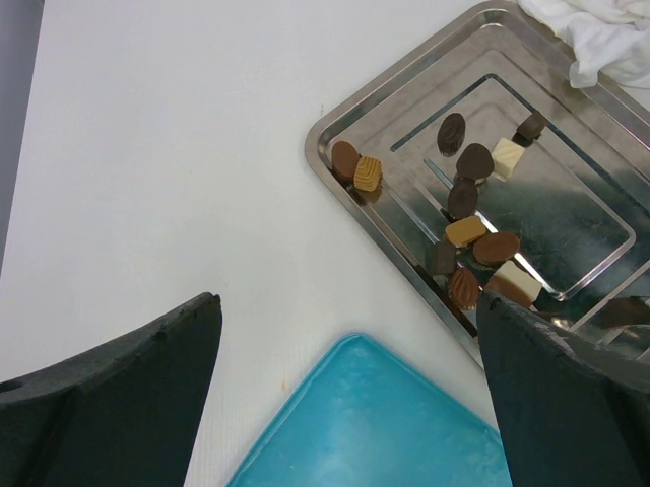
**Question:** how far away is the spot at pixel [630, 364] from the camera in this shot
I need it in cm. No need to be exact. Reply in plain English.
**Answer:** The spot at pixel [630, 364] sits 8 cm from the camera.

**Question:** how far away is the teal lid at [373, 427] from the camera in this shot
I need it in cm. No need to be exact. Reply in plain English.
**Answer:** The teal lid at [373, 427] sits 34 cm from the camera.

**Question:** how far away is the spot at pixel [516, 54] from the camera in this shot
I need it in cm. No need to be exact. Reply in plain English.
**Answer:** The spot at pixel [516, 54] sits 41 cm from the camera.

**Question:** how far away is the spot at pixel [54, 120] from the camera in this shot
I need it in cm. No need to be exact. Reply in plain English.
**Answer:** The spot at pixel [54, 120] sits 49 cm from the camera.

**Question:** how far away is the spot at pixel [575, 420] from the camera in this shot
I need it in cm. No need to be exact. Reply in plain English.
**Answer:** The spot at pixel [575, 420] sits 8 cm from the camera.

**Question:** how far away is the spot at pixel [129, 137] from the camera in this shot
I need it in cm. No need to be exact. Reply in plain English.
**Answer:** The spot at pixel [129, 137] sits 47 cm from the camera.

